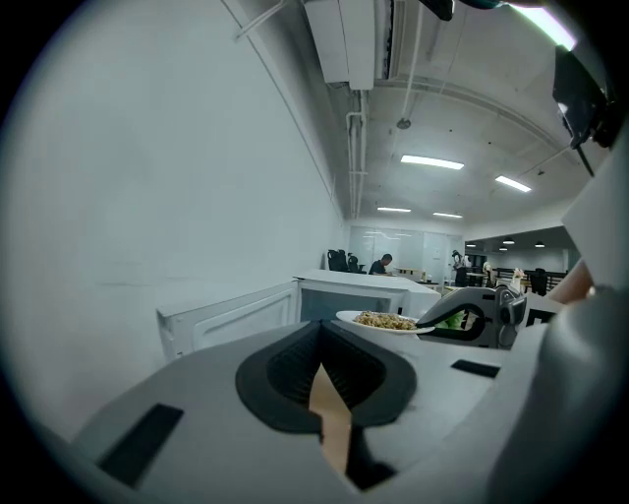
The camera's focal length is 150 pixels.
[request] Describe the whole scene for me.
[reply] This is a wide, round-edged view of a large indoor room with pale walls, exposed pipes and bright strip lights on the ceiling. A grey and black gripper fills the foreground, with a plate of food and a white boxy appliance with its door open just beyond it. Further back there are black chairs and a person with dark hair.
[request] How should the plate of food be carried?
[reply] Keep it level and move slowly.
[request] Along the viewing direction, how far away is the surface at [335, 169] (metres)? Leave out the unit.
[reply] 2.94
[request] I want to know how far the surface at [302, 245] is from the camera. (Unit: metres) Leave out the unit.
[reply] 1.50
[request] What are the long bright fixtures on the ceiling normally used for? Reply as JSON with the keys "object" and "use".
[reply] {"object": "ceiling lights", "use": "lighting up the room"}
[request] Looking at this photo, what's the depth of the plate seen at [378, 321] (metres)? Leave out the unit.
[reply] 0.19
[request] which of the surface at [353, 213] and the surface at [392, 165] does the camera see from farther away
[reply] surface at [353, 213]
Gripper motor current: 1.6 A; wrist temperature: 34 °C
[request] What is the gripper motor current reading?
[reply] 1.6 A
